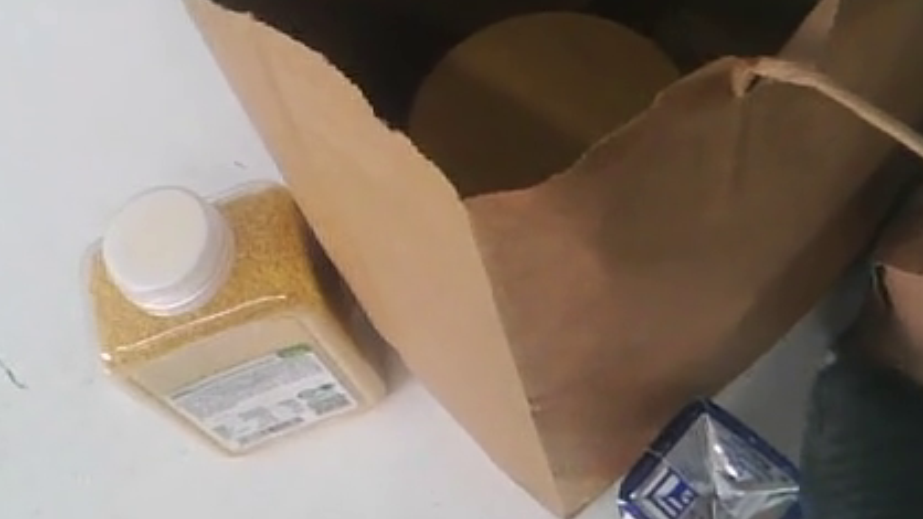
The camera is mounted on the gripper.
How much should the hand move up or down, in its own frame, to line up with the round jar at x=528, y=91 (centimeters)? 3.9 cm down.
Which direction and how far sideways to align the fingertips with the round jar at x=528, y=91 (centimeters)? 5.0 cm right.
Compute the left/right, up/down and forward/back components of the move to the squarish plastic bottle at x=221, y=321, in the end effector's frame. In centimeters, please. 5.3 cm left / 11.9 cm down / 22.9 cm forward.
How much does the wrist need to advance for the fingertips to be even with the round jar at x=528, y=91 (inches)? 9.4 in.
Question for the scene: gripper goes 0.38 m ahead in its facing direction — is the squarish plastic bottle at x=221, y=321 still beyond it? No.
